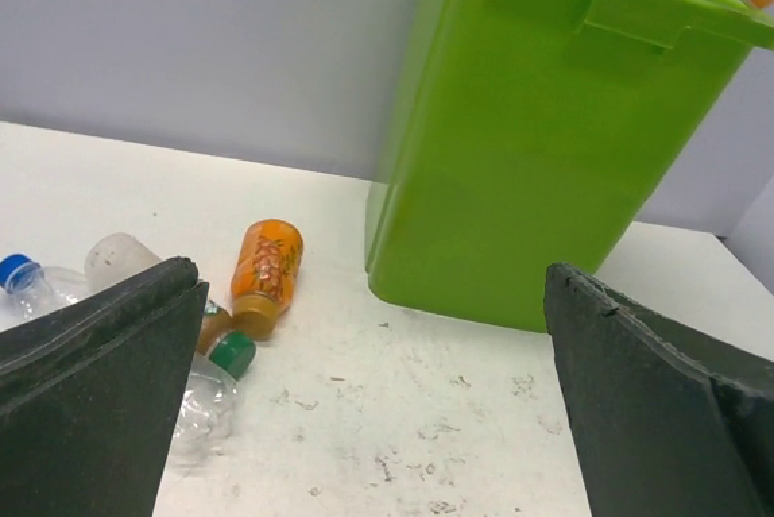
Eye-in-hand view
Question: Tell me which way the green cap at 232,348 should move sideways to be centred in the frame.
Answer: right

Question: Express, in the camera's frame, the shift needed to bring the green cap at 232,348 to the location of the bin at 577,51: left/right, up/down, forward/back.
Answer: right 27.7 cm, up 23.8 cm, back 0.9 cm

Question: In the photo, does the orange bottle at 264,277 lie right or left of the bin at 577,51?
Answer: left

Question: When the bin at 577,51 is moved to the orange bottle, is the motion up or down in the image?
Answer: down

